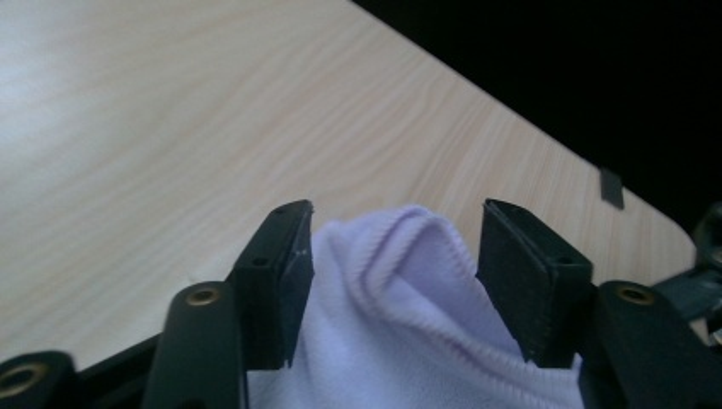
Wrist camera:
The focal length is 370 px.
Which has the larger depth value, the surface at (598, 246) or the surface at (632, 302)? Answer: The surface at (598, 246)
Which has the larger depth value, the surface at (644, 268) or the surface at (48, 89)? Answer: The surface at (644, 268)
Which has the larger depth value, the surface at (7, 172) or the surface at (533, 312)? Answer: The surface at (7, 172)
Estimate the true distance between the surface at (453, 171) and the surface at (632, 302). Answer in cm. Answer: About 21.1 cm
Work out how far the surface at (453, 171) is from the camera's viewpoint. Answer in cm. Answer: About 26.9 cm
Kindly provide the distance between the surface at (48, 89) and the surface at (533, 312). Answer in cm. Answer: About 24.9 cm
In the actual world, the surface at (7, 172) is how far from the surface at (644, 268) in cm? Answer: About 39.5 cm
